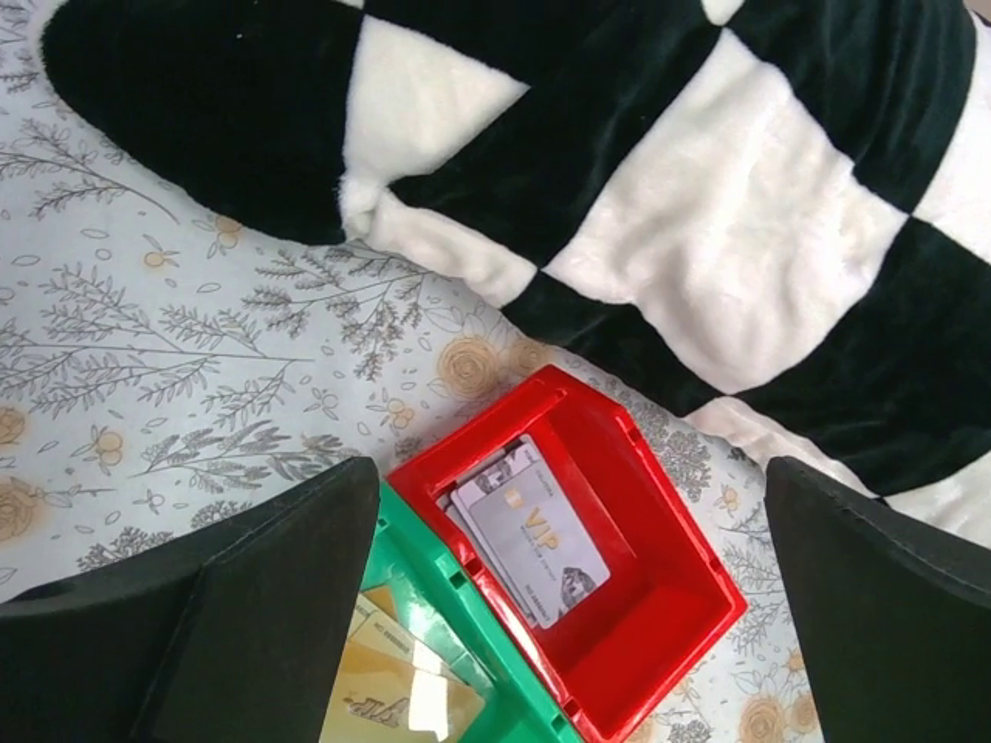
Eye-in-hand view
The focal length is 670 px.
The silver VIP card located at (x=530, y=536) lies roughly 10.3 in from the fingertips.
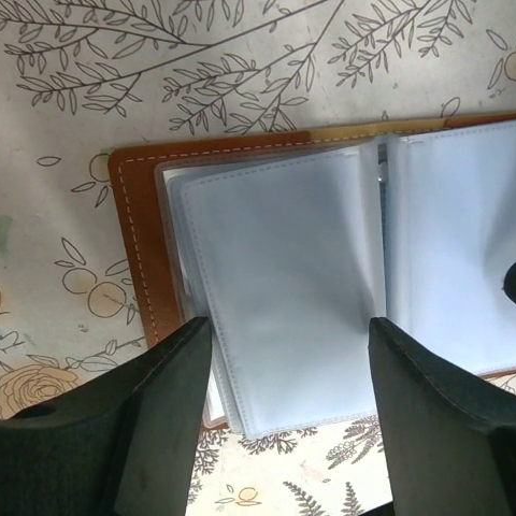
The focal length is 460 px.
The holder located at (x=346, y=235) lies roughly 1.3 in from the fingertips.
